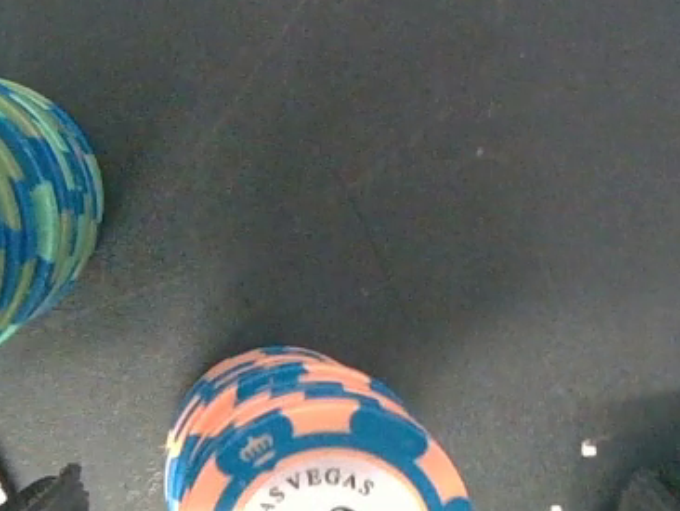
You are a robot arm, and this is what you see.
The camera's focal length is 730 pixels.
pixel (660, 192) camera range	13.2 centimeters
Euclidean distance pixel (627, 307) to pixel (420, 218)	4.2 centimeters
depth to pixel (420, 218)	12.9 centimeters
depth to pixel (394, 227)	12.9 centimeters
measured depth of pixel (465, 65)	12.7 centimeters
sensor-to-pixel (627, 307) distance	13.4 centimeters
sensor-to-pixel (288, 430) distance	9.4 centimeters
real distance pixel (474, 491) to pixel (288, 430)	5.7 centimeters
